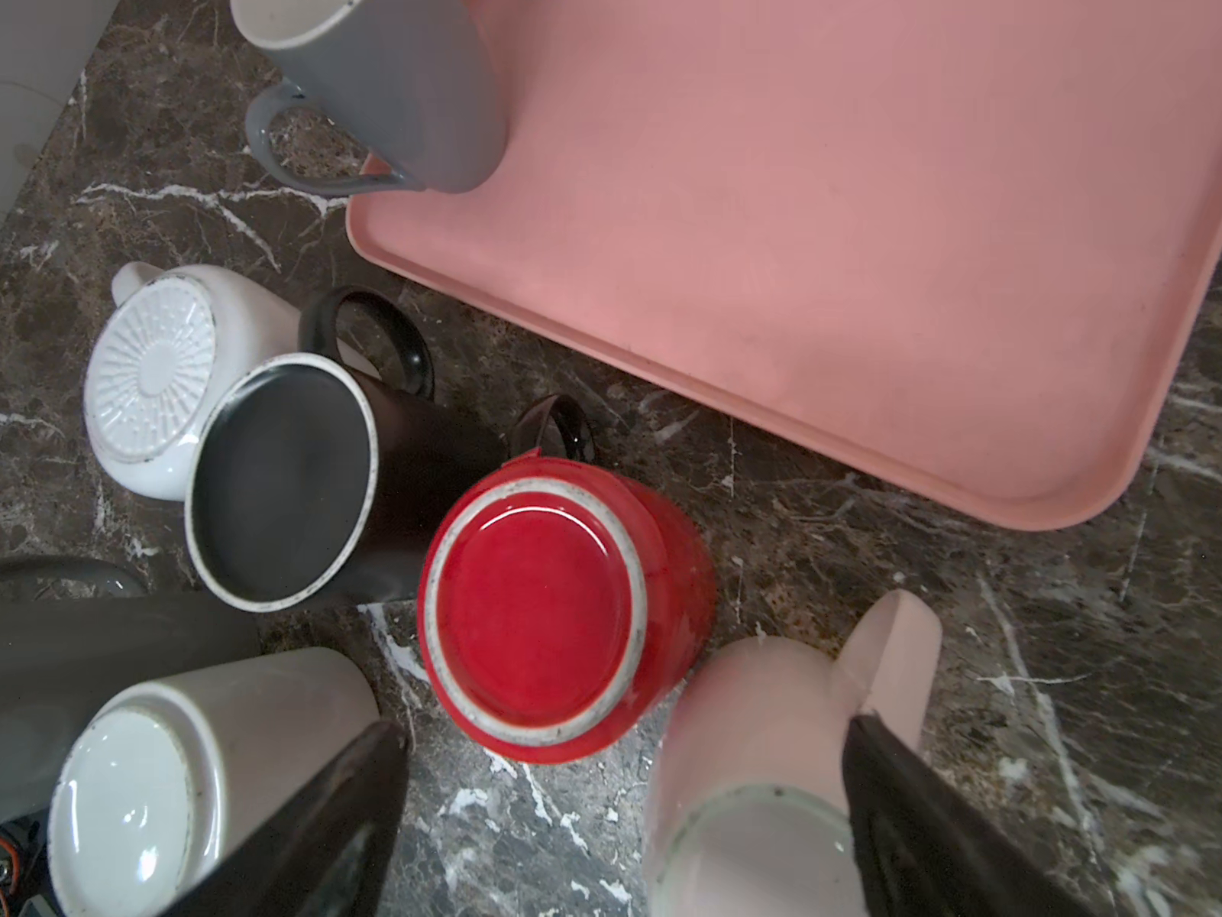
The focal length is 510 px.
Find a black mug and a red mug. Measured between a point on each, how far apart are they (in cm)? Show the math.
Black mug: at (335, 463), depth ≈ 16.3 cm
Red mug: at (570, 571), depth ≈ 14.7 cm
Gap in the image plane ≈ 8.1 cm
Depth gap = 16.3 - 14.7 = 1.6 cm
Straight-line distance = sqrt(gap in the image plane^2 + depth gap^2) = sqrt(8.1^2 + 1.6^2) = 8.3 cm
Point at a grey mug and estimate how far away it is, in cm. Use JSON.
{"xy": [386, 65], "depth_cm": 20.2}
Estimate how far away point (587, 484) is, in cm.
15.0
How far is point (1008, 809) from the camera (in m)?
0.177
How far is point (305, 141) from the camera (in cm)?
33.4
